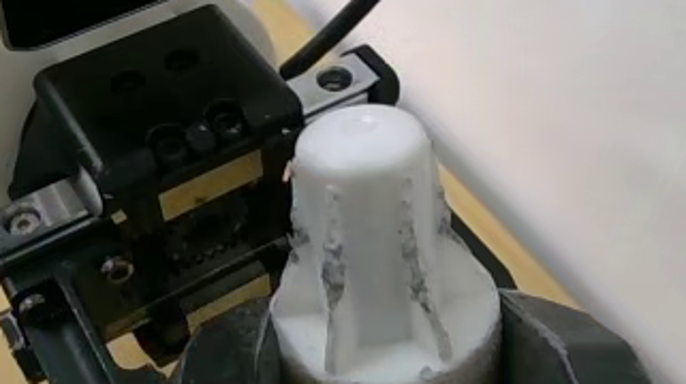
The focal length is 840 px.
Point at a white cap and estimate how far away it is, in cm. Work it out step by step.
Position in the image: (385, 308)
Edge pixels: (274, 302), (499, 302)
Apparent size = 499 - 274 = 225 px
Physical size: about 2.4 cm
Depth = focal length * physical size / apparent size = 840 * 2.4 / 225 = 9.0 cm
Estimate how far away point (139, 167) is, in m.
0.129
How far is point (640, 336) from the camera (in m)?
0.350
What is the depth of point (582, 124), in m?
0.348
